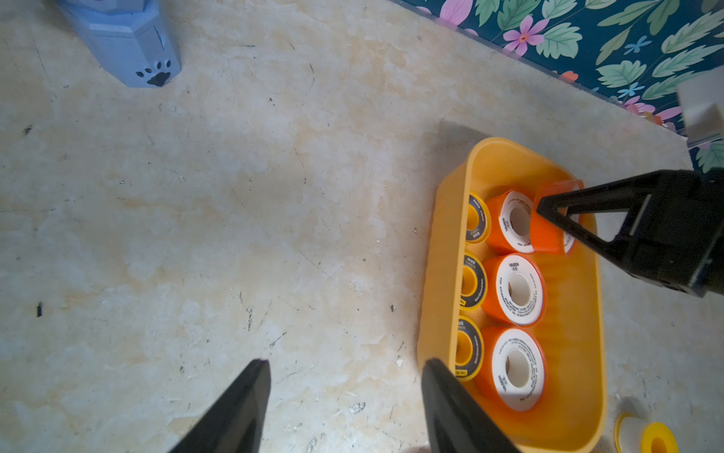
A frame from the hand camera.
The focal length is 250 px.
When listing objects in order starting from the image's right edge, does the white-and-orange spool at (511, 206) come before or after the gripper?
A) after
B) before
B
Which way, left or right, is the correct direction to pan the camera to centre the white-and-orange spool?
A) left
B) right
B
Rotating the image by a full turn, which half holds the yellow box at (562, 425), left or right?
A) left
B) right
B
